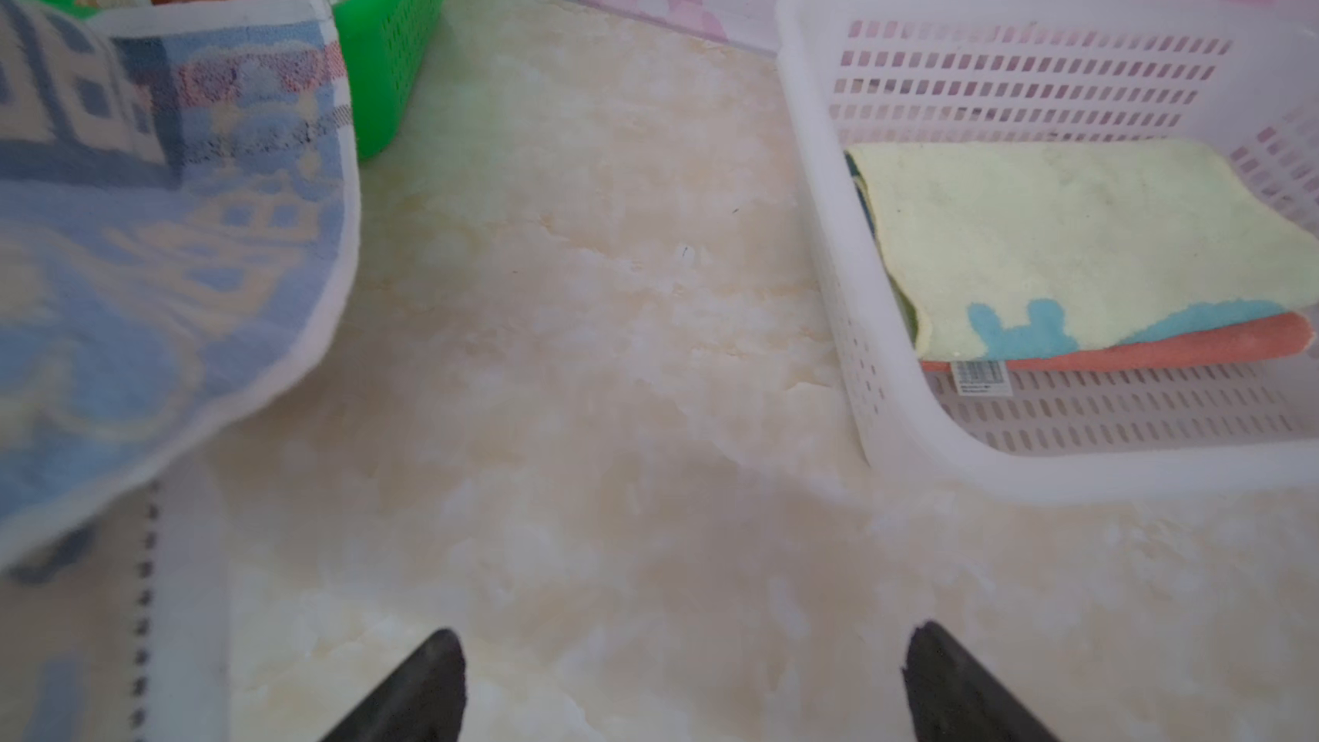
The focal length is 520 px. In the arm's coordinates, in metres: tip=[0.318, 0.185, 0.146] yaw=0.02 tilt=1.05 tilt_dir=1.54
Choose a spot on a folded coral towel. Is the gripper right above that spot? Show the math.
Folded coral towel: at (1148, 354)
Going straight down, the gripper lands at: (650, 691)
Offset right in the picture ≈ 0.266 m
Offset up in the picture ≈ 0.145 m
Picture right, in the arm's axes = (cos(yaw), sin(yaw)) = (cos(0.02), sin(0.02)) = (1.000, 0.020)
Picture up, in the arm's axes = (-sin(yaw), cos(yaw)) = (-0.020, 1.000)
Move = offset right · picture right + offset up · picture up = 0.266 · (1.000, 0.020) + 0.145 · (-0.020, 1.000) = (0.263, 0.150) m
New position = tip + move = (0.318, 0.185) + (0.263, 0.150) = (0.581, 0.335) m
Length of the move = √(0.263² + 0.150²) = 0.303 m
Lined up (within 0.02 m)? 0.303 ≥ 0.02, so no
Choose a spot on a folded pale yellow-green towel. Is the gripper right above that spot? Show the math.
Folded pale yellow-green towel: at (1069, 233)
Going straight down, the gripper lands at: (650, 691)
Offset right in the picture ≈ 0.232 m
Offset up in the picture ≈ 0.207 m
Picture right, in the arm's axes = (cos(yaw), sin(yaw)) = (cos(0.02), sin(0.02)) = (1.000, 0.020)
Picture up, in the arm's axes = (-sin(yaw), cos(yaw)) = (-0.020, 1.000)
Move = offset right · picture right + offset up · picture up = 0.232 · (1.000, 0.020) + 0.207 · (-0.020, 1.000) = (0.228, 0.212) m
New position = tip + move = (0.318, 0.185) + (0.228, 0.212) = (0.546, 0.397) m
Length of the move = √(0.228² + 0.212²) = 0.311 m
Lined up (within 0.02 m)? 0.311 ≥ 0.02, so no
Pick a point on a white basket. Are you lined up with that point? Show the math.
White basket: at (828, 218)
Going straight down, the gripper lands at: (650, 691)
Offset right in the picture ≈ 0.060 m
Offset up in the picture ≈ 0.139 m
Picture right, in the arm's axes = (cos(yaw), sin(yaw)) = (cos(0.02), sin(0.02)) = (1.000, 0.020)
Picture up, in the arm's axes = (-sin(yaw), cos(yaw)) = (-0.020, 1.000)
Move = offset right · picture right + offset up · picture up = 0.060 · (1.000, 0.020) + 0.139 · (-0.020, 1.000) = (0.057, 0.140) m
New position = tip + move = (0.318, 0.185) + (0.057, 0.140) = (0.375, 0.325) m
Length of the move = √(0.057² + 0.140²) = 0.151 m
Lined up (within 0.02 m)? 0.151 ≥ 0.02, so no
